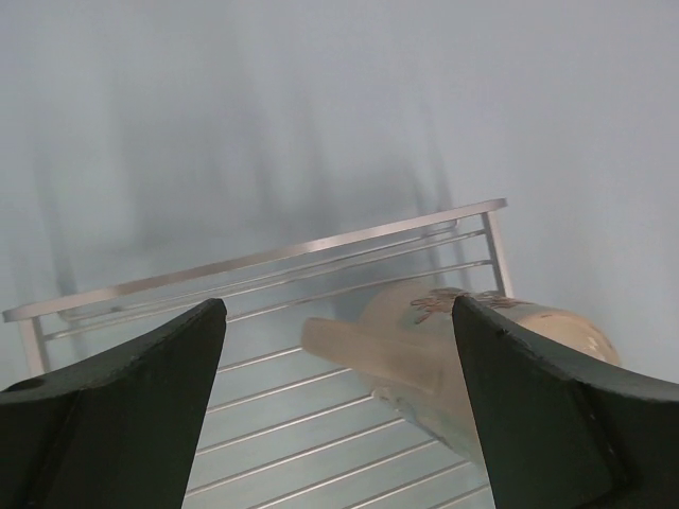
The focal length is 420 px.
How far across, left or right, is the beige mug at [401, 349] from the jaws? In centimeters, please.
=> 2.9 right
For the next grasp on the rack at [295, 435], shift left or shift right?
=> left
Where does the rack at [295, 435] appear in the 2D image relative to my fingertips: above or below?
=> below
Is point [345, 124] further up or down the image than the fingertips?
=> up
